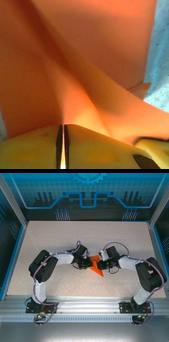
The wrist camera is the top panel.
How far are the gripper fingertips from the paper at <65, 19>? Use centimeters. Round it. 5
